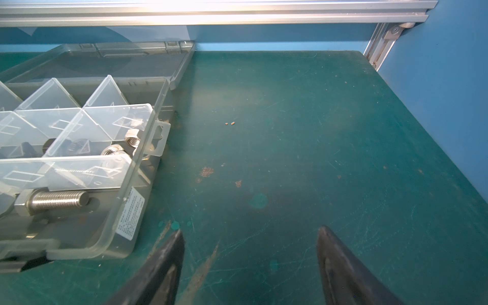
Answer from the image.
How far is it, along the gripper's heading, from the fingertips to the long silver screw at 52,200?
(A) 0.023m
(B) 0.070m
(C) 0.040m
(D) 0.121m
(B) 0.070m

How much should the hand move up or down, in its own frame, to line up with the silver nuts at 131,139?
Up by 0.002m.

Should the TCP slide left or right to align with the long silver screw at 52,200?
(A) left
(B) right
(A) left

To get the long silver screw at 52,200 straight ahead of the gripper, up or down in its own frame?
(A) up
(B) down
(B) down

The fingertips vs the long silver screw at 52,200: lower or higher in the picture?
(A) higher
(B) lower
(B) lower

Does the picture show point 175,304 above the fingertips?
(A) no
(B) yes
(A) no

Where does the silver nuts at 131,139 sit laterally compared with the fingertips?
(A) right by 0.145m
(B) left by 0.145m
(B) left by 0.145m

